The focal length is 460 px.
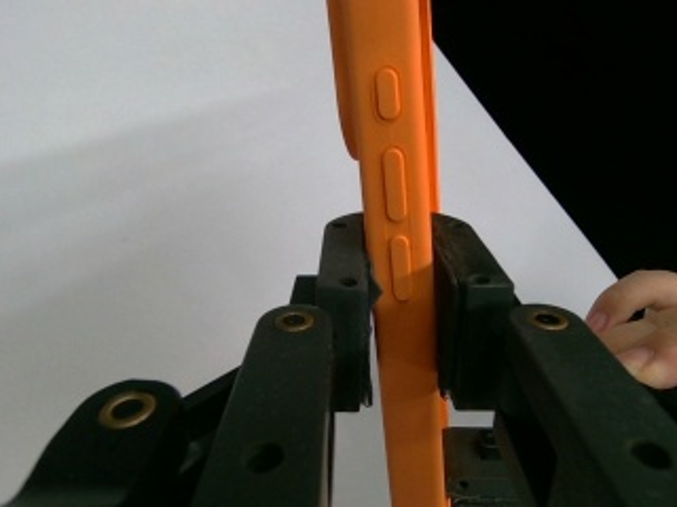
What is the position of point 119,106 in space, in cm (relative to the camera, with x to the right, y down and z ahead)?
(-11.8, -7.9, 25.2)

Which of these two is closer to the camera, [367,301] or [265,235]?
[367,301]

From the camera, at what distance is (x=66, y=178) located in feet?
0.72

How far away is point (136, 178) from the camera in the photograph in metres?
0.24

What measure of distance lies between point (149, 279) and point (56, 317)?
1.60 inches

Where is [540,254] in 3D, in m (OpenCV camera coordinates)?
(0.190, 0.001, 0.421)

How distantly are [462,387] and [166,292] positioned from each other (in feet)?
0.57

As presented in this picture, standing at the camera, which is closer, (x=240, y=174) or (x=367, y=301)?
(x=367, y=301)

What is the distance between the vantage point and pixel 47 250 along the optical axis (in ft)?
0.67

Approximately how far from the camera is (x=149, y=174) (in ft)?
0.80

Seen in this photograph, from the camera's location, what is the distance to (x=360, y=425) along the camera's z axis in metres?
0.24

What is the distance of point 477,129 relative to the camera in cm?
45.8

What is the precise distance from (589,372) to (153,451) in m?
0.06

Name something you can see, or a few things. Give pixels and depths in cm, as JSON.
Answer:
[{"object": "case", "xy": [396, 212], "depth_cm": 8.7}]

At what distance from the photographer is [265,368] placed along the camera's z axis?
0.207 feet

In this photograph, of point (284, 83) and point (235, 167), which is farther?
point (284, 83)

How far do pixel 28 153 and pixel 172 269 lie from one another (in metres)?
0.08

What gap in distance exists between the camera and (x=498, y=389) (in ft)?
0.26
